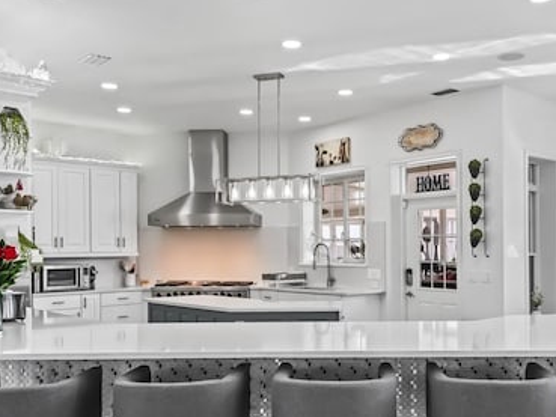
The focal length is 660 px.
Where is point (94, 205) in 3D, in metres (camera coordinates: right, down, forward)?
(-2.09, -0.02, 7.92)

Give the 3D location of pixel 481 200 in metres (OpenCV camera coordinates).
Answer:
(1.89, -0.07, 6.00)

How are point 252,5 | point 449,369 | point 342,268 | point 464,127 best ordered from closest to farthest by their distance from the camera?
point 449,369 < point 252,5 < point 464,127 < point 342,268

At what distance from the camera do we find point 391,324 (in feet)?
11.5

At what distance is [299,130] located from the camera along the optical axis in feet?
26.6

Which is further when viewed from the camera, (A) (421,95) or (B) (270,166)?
(B) (270,166)

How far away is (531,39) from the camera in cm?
462

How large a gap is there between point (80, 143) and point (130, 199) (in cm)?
86

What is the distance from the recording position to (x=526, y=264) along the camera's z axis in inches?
235

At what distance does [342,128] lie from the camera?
24.7 ft

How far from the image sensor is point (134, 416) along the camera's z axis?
2.59 meters

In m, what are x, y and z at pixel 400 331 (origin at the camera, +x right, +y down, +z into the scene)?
(0.60, 0.61, 3.19)

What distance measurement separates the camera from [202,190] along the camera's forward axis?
812cm

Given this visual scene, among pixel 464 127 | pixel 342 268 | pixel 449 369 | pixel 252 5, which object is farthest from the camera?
pixel 342 268

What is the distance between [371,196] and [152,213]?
2701 mm

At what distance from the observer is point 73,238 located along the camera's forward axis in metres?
7.71

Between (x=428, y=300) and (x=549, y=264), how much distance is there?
1.29 metres

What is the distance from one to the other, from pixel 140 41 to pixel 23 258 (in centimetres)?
187

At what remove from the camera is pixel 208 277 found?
27.5 feet

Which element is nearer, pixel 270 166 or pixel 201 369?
pixel 201 369

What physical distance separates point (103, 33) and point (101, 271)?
13.3 ft

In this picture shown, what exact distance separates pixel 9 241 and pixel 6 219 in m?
0.15

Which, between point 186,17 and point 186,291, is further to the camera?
point 186,291
